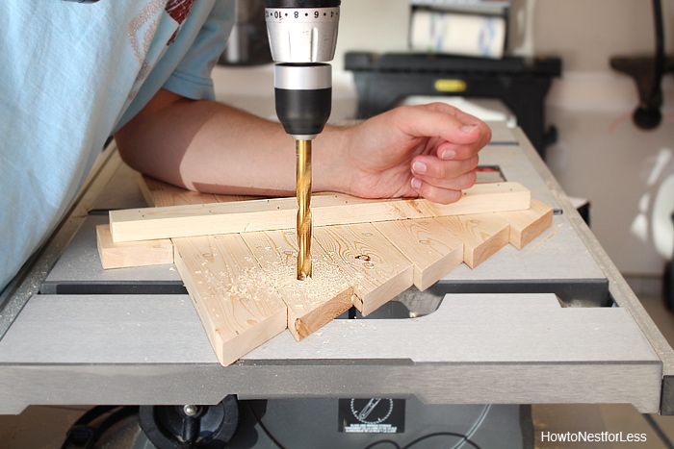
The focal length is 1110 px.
Question: How long do you think the wood tree shape is?
A: 14.1 inches B: 29.8 inches
Answer: A

Question: How long is the pine plank at [321, 212], as best you can tell?
A: 6.9 inches B: 13.9 inches
Answer: B

